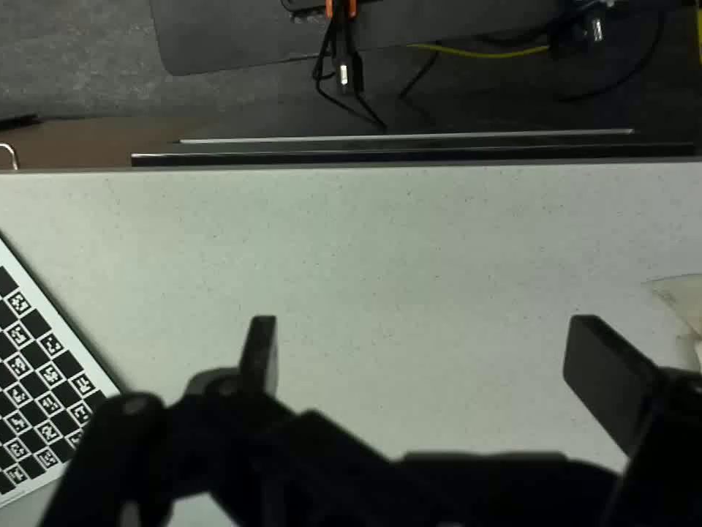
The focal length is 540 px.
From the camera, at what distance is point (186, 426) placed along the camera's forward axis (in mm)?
110

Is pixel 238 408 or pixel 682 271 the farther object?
pixel 682 271

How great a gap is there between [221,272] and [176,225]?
0.228ft

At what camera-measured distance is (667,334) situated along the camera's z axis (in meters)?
0.560

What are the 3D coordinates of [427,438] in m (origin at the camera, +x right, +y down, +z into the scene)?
(0.089, 0.205, 0.636)

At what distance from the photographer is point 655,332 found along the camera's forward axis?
1.840 feet

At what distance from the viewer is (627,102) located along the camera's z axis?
4.370 ft

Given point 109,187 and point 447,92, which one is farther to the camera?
point 447,92

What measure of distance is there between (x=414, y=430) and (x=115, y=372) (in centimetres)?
36.8

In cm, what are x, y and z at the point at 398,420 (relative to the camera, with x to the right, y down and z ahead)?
(5.5, 18.3, 63.0)

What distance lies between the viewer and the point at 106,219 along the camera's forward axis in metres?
0.566

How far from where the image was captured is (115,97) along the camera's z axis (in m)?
1.426

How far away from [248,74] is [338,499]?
143.5 cm

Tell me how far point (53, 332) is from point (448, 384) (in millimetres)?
462

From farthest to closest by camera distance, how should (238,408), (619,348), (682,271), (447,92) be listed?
(447,92) → (682,271) → (619,348) → (238,408)

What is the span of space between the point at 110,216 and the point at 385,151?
302mm

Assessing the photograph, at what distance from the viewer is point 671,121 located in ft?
4.391

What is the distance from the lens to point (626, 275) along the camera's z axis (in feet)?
1.777

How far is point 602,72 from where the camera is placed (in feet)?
4.314

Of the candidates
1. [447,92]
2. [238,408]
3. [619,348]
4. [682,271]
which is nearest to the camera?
[238,408]

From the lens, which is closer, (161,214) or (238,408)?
(238,408)

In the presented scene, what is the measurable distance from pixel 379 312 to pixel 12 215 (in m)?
0.420

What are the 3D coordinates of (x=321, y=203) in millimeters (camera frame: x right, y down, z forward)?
(-30, -60, 540)
